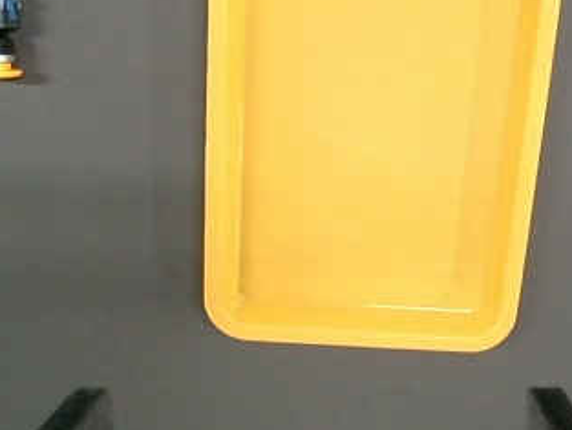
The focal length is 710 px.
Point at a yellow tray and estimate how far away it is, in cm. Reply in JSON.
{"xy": [384, 143], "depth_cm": 58.8}
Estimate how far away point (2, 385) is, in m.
0.640
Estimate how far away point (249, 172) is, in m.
0.592
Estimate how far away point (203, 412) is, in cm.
65.0
